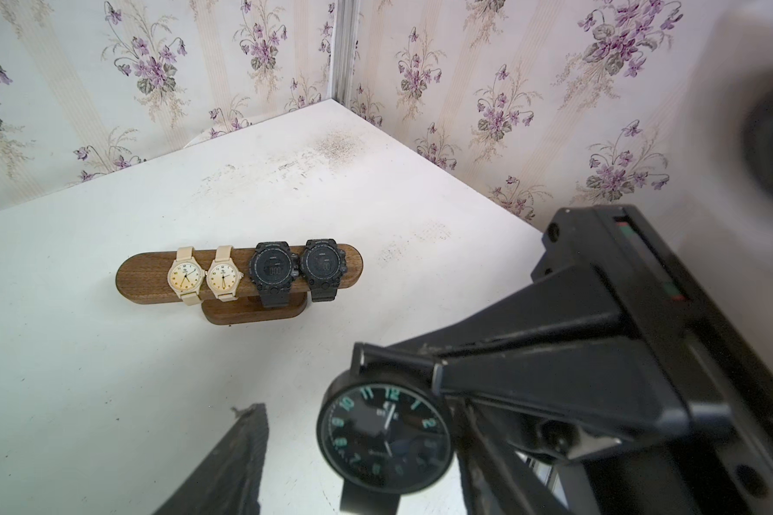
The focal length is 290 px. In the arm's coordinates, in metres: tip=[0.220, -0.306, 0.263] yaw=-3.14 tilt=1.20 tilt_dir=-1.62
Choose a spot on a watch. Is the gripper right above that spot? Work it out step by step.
Watch: pixel (386, 430)
Going straight down, the gripper lands at: (363, 416)
Gap right in the image: about 0.007 m
Gap up in the image: about -0.005 m
Image right, in the arm's axes = (cos(yaw), sin(yaw)) = (cos(-3.14), sin(-3.14)) = (-1.000, -0.002)
Image up, in the arm's axes = (-sin(yaw), cos(yaw)) = (0.002, -1.000)
Move = gap right * image right + gap up * image up = 0.007 * (-1.000, -0.002) + (-0.005) * (0.002, -1.000) = (-0.007, 0.005) m
New position = tip + move = (0.220, -0.306) + (-0.007, 0.005) = (0.213, -0.301) m
Distance to move = sqrt((-0.007)^2 + 0.005^2) = 0.009 m
Lined up (within 0.02 m)? 0.009 < 0.02, so yes
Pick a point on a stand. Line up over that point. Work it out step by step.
Stand: pixel (141, 274)
Going straight down, the gripper lands at: (363, 416)
Gap right in the image: about -0.204 m
Gap up in the image: about 0.155 m
Image right, in the arm's axes = (cos(yaw), sin(yaw)) = (cos(-3.14), sin(-3.14)) = (-1.000, -0.002)
Image up, in the arm's axes = (-sin(yaw), cos(yaw)) = (0.002, -1.000)
Move = gap right * image right + gap up * image up = -0.204 * (-1.000, -0.002) + 0.155 * (0.002, -1.000) = (0.204, -0.155) m
New position = tip + move = (0.220, -0.306) + (0.204, -0.155) = (0.424, -0.461) m
Distance to move = sqrt(0.204^2 + (-0.155)^2) = 0.256 m
Lined up already (within 0.02 m)? 0.256 >= 0.02, so no
